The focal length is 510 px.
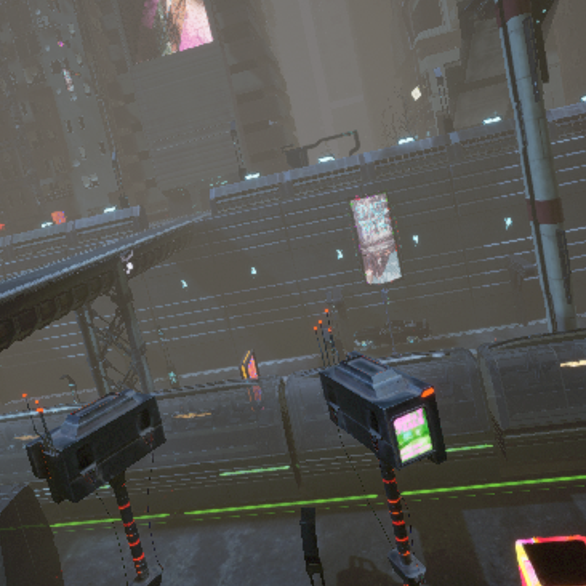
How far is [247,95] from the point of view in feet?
163

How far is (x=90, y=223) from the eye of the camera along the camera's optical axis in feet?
131

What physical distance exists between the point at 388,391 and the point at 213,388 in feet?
47.9

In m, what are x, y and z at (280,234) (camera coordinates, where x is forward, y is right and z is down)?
(38.14, -1.05, -4.53)

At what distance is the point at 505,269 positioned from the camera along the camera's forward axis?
37.5 m

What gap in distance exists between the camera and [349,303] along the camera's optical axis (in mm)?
39021

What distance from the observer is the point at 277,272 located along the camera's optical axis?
1541 inches

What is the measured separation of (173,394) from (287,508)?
732cm

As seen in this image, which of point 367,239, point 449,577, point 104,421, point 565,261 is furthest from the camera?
point 367,239

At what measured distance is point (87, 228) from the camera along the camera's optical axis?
3993 centimetres

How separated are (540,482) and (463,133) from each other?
23.0 m

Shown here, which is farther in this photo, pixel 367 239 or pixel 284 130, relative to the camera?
pixel 284 130

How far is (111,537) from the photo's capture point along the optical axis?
2502cm

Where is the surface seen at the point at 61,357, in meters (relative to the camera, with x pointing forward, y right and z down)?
(42.43, -19.77, 5.37)

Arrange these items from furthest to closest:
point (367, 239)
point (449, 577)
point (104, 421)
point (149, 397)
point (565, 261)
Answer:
point (367, 239) → point (565, 261) → point (449, 577) → point (149, 397) → point (104, 421)

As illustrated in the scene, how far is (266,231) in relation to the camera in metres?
38.3

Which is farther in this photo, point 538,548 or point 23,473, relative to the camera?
point 23,473

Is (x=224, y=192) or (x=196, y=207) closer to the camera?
(x=224, y=192)

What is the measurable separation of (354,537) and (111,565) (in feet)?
35.2

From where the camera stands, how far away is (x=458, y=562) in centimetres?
2018

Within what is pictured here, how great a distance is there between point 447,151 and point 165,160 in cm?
2649

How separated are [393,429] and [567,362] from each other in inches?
554

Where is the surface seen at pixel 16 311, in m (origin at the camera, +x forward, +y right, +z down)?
(18.02, -10.18, 0.63)
